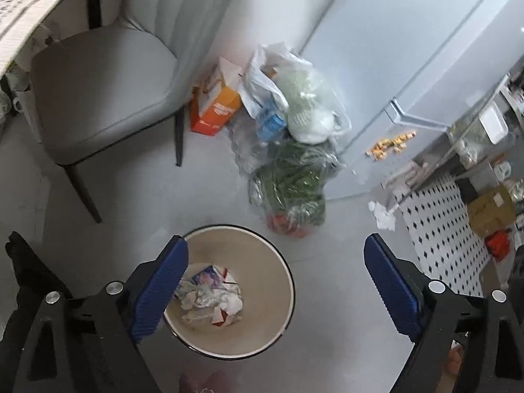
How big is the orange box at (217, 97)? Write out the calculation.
Real span ≈ 33.6 cm
Opposite edges: (192, 131), (241, 67)
Apparent span = √((241 − 192)² + (131 − 67)²) = 81 px
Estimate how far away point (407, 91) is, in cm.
60.9
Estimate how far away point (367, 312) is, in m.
0.933
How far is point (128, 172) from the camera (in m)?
0.888
